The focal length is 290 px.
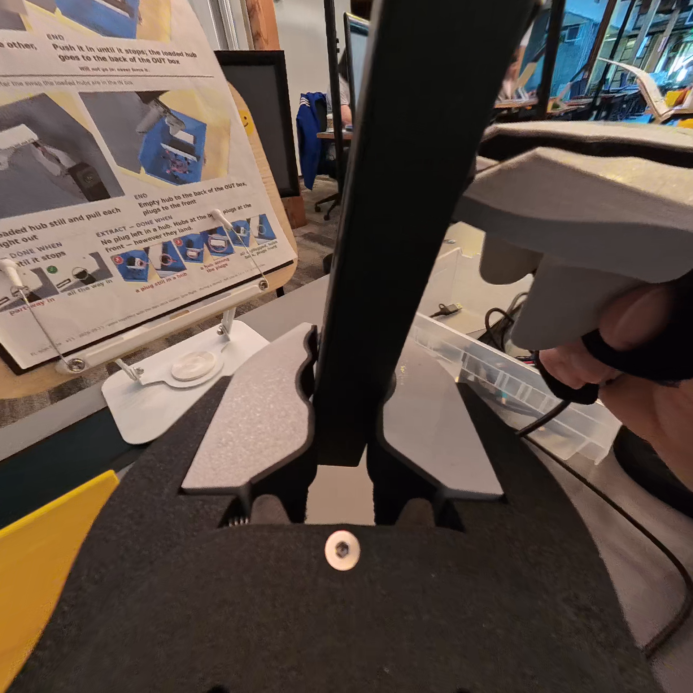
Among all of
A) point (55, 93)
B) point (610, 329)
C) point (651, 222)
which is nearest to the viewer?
point (651, 222)

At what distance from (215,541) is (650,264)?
0.348 feet

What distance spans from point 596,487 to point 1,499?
61.3 cm

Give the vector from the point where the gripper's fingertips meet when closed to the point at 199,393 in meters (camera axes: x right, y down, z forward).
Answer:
(-0.203, 0.074, 0.259)

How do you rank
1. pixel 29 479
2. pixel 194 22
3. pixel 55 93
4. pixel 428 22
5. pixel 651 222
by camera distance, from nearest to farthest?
pixel 428 22, pixel 651 222, pixel 55 93, pixel 194 22, pixel 29 479

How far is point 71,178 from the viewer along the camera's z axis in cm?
24.8

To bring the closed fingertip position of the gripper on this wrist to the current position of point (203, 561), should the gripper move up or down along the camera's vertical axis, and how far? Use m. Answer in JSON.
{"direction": "down", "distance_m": 0.044}

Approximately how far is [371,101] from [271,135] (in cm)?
91.7

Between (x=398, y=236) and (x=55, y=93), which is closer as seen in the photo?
(x=398, y=236)

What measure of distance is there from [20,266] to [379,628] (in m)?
0.35

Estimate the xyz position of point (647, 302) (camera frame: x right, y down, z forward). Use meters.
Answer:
(0.083, -0.012, 0.080)

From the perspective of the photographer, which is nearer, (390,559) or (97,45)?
(390,559)

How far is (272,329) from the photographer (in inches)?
20.39

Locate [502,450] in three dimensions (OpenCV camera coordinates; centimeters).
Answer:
(3.9, 2.6, 7.2)

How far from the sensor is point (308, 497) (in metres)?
0.29

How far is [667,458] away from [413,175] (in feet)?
0.59

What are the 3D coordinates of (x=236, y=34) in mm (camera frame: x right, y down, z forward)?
(-1294, -3690, 3434)

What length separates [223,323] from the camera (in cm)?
46.9

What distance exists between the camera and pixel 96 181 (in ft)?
0.85

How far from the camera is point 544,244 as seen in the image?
2.76 inches

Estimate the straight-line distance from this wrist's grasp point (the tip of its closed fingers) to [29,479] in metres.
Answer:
0.42

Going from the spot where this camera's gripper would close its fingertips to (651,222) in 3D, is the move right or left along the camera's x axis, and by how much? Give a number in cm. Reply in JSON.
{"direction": "right", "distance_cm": 6.4}

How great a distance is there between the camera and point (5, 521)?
28.9 centimetres

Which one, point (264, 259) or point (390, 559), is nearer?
point (390, 559)

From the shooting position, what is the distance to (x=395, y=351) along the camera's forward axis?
7.5 centimetres

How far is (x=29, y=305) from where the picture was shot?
0.792ft

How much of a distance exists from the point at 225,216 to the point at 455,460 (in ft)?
1.16
